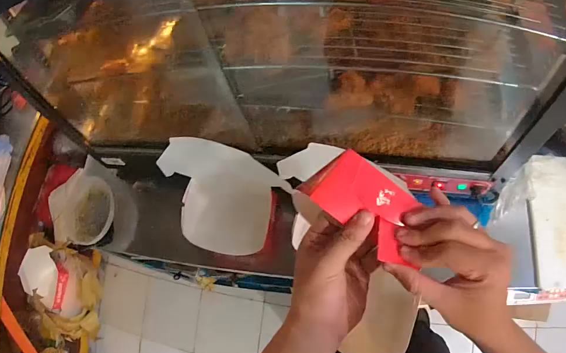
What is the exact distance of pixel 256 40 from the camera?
1.563 ft

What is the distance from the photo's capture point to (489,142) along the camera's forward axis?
0.532 meters

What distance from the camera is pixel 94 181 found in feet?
2.579

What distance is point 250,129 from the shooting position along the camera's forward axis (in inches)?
25.37

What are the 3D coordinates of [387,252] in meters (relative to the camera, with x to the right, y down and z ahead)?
(0.088, 0.066, 0.295)

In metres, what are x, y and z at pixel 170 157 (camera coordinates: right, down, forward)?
(-0.217, -0.036, 0.661)

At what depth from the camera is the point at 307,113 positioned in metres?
0.654

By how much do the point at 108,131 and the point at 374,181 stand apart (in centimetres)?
66.6

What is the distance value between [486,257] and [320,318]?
6.14 inches

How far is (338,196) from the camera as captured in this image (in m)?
0.325

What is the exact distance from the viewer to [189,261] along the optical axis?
100.8 cm

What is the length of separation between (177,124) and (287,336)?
0.499 m

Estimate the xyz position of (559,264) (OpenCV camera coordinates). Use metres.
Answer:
(0.534, 0.176, 0.537)

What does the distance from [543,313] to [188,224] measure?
118.3 cm

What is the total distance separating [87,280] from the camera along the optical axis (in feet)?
4.554

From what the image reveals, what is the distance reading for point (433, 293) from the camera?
26.7 centimetres
